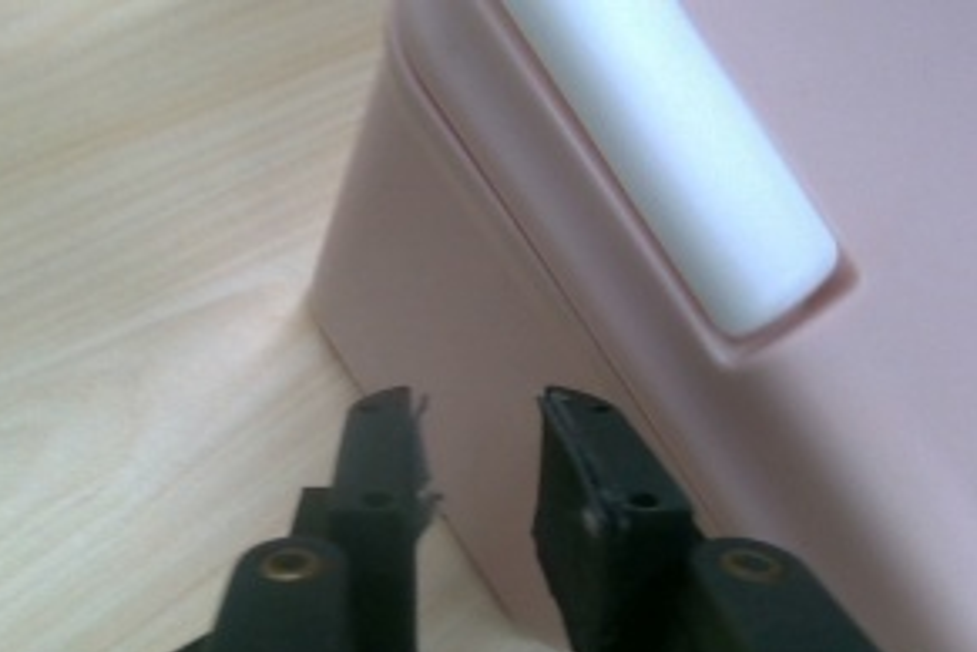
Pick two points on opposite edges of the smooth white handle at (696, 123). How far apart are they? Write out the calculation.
True size ≈ 1.8 cm
Opposite edges: (618, 176), (741, 94)
Apparent size = sqrt((741 - 618)^2 + (176 - 94)^2) = 148 px
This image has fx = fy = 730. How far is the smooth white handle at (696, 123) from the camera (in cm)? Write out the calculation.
Distance from the camera = focal length * true size / apparent size = 730 * 1.8 / 148 = 8.9 cm
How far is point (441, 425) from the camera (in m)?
0.192
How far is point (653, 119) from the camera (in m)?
0.093
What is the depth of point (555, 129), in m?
0.102
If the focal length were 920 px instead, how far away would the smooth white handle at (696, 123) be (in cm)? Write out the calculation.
Distance from the camera = focal length * true size / apparent size = 920 * 1.8 / 148 = 11.2 cm
